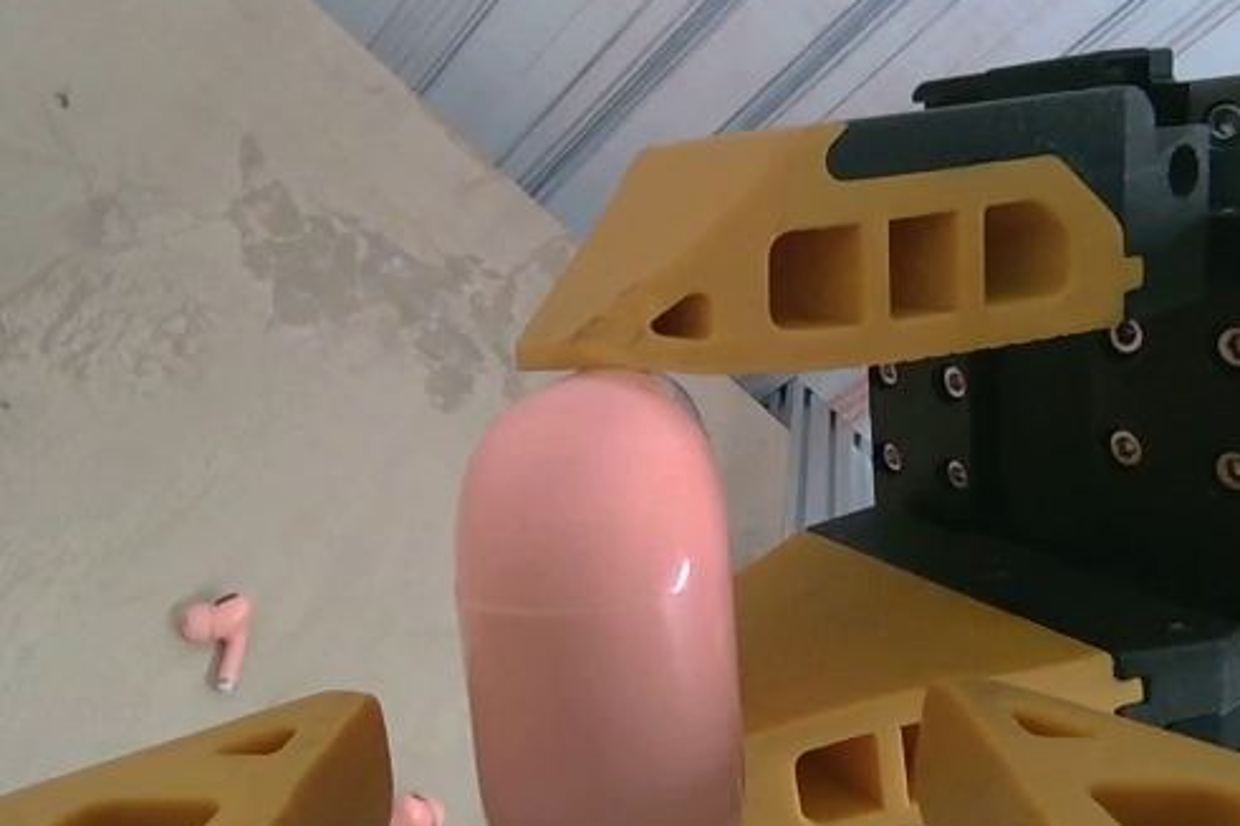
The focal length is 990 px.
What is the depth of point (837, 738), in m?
0.113
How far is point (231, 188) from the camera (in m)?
0.468
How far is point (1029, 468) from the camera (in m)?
0.152
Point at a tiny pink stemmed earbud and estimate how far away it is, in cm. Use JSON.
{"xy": [218, 620], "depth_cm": 33.6}
